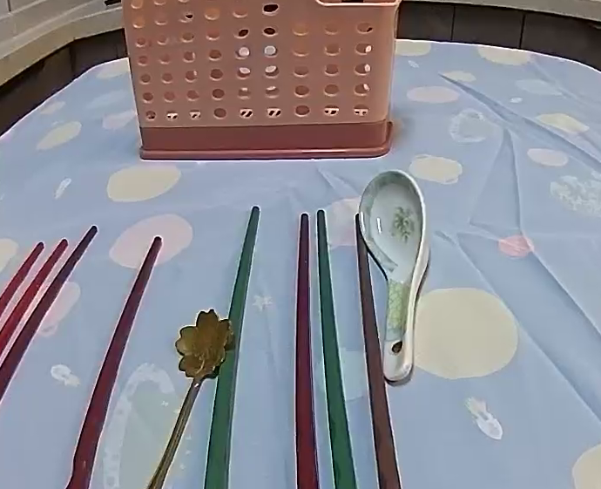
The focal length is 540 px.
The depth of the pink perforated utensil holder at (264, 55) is 334 mm.
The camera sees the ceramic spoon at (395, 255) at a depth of 260 mm.
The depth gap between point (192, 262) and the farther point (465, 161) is 72 mm.
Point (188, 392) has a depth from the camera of 203 mm.
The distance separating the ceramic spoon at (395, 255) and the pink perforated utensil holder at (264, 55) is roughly 164 mm.
